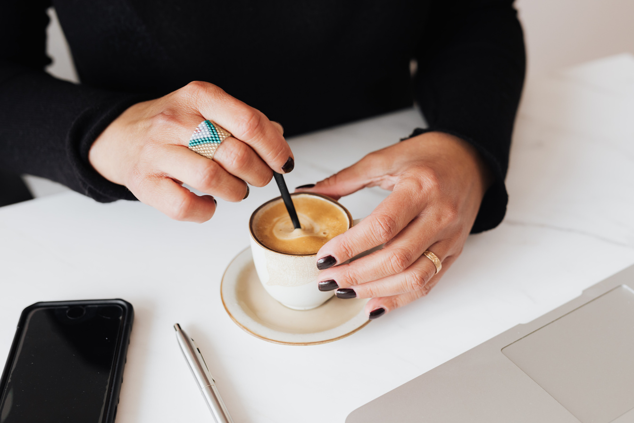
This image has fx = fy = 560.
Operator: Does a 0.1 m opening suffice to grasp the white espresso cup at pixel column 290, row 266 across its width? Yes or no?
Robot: yes
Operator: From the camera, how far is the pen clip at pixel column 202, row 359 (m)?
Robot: roughly 0.386 m
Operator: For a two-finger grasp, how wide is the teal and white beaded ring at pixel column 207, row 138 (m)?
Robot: roughly 0.020 m
